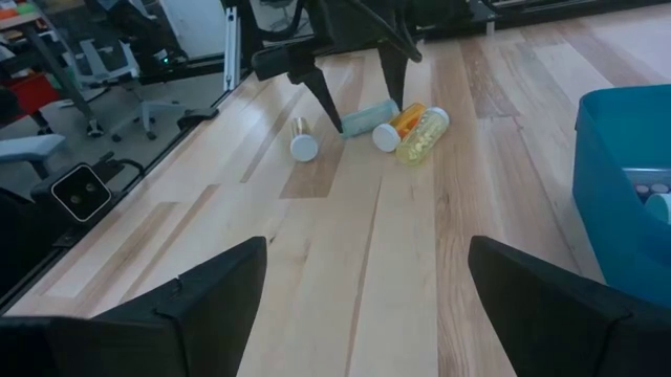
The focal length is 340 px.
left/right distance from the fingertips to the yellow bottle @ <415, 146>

Right by 6.1cm

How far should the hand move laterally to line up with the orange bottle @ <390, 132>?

Right by 3.8cm

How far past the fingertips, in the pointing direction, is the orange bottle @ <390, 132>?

Approximately 21.3cm

